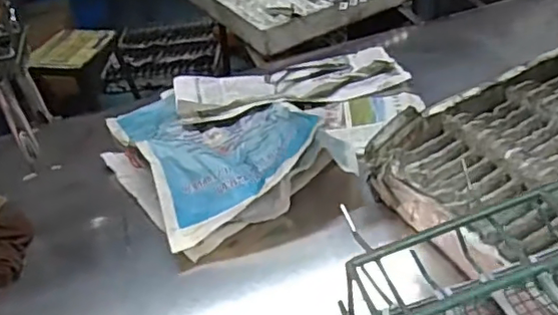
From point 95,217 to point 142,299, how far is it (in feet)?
1.29

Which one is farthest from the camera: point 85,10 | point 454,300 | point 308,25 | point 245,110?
point 85,10

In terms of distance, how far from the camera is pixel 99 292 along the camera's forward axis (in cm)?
96.7

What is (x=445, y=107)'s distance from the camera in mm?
1086

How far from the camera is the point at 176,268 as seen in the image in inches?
38.73

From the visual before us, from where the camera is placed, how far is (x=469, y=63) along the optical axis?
1322 millimetres

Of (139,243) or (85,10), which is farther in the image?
(85,10)

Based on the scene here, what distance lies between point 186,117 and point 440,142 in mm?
540

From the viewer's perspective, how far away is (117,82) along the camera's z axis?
2540 millimetres

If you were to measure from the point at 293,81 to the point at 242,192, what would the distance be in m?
0.40

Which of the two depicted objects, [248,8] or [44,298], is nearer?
[44,298]

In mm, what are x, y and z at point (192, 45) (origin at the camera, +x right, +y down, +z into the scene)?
(-385, -501, 2599)

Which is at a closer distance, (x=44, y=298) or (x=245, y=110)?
(x=44, y=298)

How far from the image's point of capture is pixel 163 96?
53.12 inches

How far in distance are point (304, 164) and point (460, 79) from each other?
0.50 meters

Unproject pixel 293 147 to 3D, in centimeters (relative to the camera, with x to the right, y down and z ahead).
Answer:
(2.7, -1.8, 108.8)

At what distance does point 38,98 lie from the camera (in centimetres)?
110.6

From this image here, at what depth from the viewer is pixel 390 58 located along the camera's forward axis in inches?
53.52

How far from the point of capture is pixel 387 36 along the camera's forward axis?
164.6cm

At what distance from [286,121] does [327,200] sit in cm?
17.8

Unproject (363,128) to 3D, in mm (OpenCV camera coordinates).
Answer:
(172, -59, 1178)

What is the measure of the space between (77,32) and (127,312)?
1272mm

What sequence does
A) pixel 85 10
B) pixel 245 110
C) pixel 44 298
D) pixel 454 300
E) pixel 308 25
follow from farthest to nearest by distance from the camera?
1. pixel 85 10
2. pixel 308 25
3. pixel 245 110
4. pixel 44 298
5. pixel 454 300
